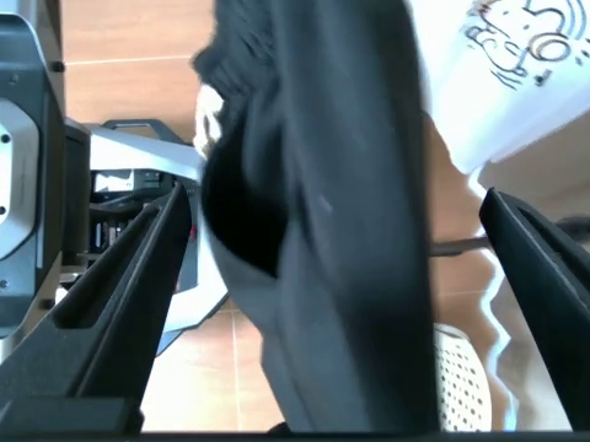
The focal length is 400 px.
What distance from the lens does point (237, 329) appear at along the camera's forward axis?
1221mm

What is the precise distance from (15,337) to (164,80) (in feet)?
3.614

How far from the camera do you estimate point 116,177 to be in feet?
3.792

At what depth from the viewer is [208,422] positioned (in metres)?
1.192

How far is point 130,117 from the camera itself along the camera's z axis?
1278 millimetres

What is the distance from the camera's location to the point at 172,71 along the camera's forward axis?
1287mm

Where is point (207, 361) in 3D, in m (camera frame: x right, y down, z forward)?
(-0.264, 0.425, 1.212)

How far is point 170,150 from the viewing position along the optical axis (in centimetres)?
112.7

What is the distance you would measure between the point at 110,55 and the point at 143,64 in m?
0.110

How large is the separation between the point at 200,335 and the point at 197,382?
139mm

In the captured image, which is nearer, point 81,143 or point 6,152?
point 6,152

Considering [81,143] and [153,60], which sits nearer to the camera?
[81,143]

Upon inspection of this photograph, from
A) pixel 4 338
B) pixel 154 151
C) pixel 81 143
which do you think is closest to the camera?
pixel 4 338

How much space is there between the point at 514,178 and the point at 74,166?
1000 millimetres

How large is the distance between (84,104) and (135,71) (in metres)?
0.194

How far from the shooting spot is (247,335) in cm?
122.3

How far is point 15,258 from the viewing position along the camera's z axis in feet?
1.234

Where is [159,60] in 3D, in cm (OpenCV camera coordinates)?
(-43.4, -51.4, 128.9)

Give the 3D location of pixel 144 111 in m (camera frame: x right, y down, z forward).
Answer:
(-0.476, -0.349, 1.279)

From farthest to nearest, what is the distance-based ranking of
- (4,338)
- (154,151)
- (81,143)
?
(154,151) → (81,143) → (4,338)

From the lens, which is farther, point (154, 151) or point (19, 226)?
point (154, 151)

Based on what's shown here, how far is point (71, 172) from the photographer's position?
49.6 centimetres

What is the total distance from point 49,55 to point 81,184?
0.543 ft
